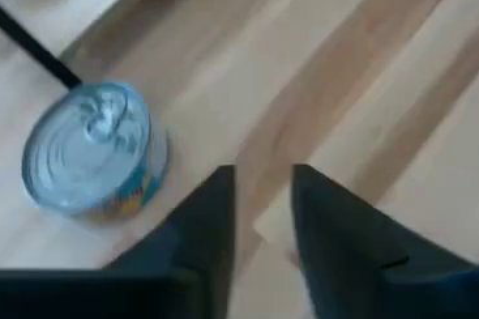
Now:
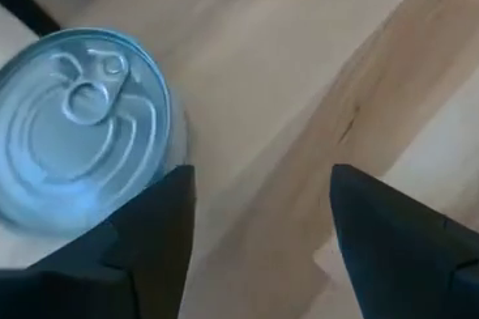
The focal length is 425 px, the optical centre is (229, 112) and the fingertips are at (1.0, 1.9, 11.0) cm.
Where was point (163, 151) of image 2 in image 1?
[142, 155]
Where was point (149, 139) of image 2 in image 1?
[135, 148]
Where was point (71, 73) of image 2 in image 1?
[89, 111]
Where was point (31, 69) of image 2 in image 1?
[64, 111]
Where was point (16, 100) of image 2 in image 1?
[54, 131]
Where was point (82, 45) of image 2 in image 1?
[97, 92]
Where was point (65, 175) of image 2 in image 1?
[84, 176]
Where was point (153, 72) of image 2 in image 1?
[141, 105]
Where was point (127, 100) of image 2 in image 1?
[123, 124]
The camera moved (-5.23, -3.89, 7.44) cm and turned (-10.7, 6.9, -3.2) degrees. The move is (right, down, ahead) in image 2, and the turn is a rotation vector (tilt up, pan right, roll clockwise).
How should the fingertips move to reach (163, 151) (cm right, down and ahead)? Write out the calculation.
Match in image 1: (142, 155)
Lens distortion: small
Corrected for the turn = (142, 155) rotated by (10.7, -6.9, 3.2) degrees = (87, 69)
Parallax in y = 69 - 151 = -82 px
Pixels from centre = 69 - 112 = -43 px
Depth = (focal length * move down - pixels from centre * move ahead) / parallax = (425 * (-3.89) - (-43) * 7.44) / (-82) = (-1653.25 - (-319.92)) / (-82) = -1333.33 / (-82) = 16.3 cm
Right of the camera = (x - centre x) * depth / focal length = (163 - 229) * 16.3 / 425 = -2.5 cm
Down from the camera = (y - centre y) * depth / focal length = (151 - 112) * 16.3 / 425 = 1.5 cm
Offset = (right, down, depth) - fingertips = (-2.5, 1.5, 16.3) - (1.0, 1.9, 11.0) = (-3.5, -0.4, 5.3) cm
Would closing now pinch that exact spot? no
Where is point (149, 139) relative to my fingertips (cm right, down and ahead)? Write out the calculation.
Match in image 1: (135, 148)
Lens distortion: small
Corrected for the turn = (135, 148) rotated by (10.7, -6.9, 3.2) degrees = (79, 61)
Parallax in y = 61 - 139 = -78 px
Pixels from centre = 61 - 112 = -51 px
Depth = (focal length * move down - pixels from centre * move ahead) / parallax = (425 * (-3.89) - (-51) * 7.44) / (-78) = (-1653.25 - (-379.44)) / (-78) = -1273.81 / (-78) = 16.3 cm
Right of the camera = (x - centre x) * depth / focal length = (149 - 229) * 16.3 / 425 = -3.1 cm
Down from the camera = (y - centre y) * depth / focal length = (139 - 112) * 16.3 / 425 = 1.0 cm
Offset = (right, down, depth) - fingertips = (-3.1, 1.0, 16.3) - (1.0, 1.9, 11.0) = (-4.1, -0.9, 5.3) cm
Would closing now pinch that exact spot? no
